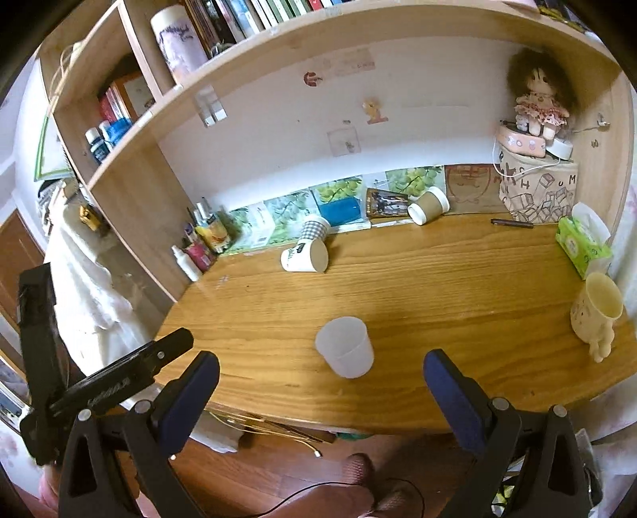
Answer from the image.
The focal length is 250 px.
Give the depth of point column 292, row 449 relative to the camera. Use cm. 90.1
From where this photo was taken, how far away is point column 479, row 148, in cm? 45.1
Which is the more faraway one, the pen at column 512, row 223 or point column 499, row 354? pen at column 512, row 223
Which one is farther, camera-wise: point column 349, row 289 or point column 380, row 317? point column 349, row 289
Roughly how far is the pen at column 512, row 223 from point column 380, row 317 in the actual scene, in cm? 38.9
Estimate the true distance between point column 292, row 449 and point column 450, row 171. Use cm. 118.7
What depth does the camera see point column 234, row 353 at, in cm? 45.5
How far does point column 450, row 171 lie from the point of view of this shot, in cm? 52.0
